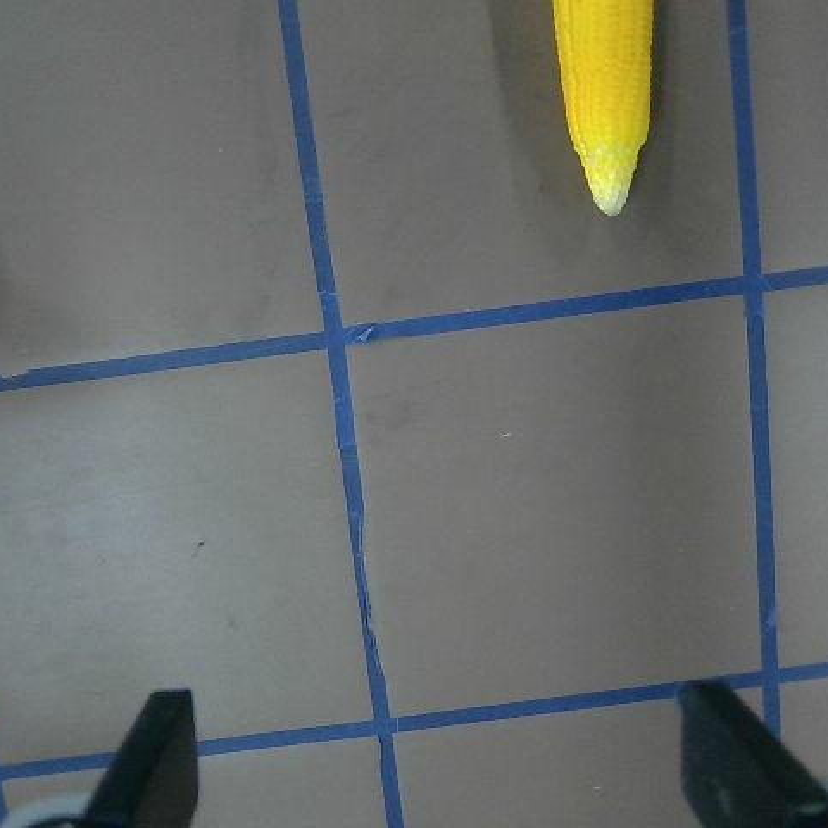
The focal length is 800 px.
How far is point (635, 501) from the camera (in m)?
0.469
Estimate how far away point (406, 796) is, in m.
0.501
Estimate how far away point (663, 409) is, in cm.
45.9
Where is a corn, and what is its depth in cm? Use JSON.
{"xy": [608, 87], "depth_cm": 38.9}
